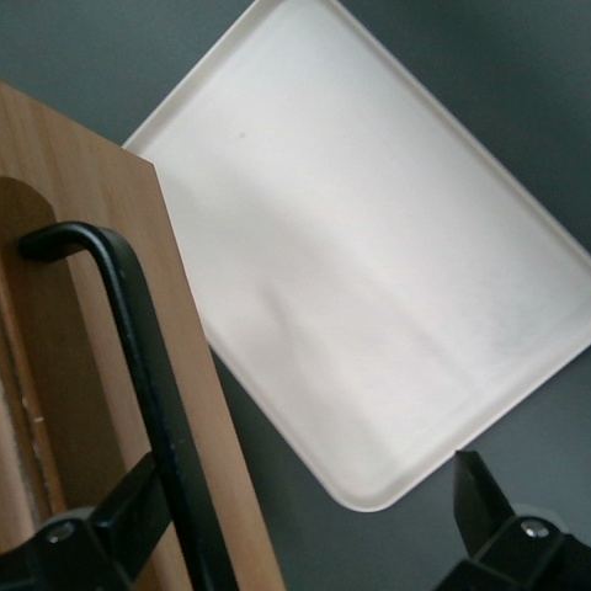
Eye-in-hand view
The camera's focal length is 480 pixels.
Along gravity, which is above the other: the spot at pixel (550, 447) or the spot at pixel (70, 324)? the spot at pixel (70, 324)
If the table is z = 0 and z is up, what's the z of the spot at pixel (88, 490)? 10.1 in
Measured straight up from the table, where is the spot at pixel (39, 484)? 10.7 in
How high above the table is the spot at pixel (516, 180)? 0.0 in
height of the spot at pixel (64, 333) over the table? 9.8 in
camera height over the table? 14.9 in
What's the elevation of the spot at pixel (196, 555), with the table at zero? 10.7 in
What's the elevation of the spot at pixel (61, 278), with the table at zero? 9.6 in
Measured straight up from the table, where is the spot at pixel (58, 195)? 8.9 in
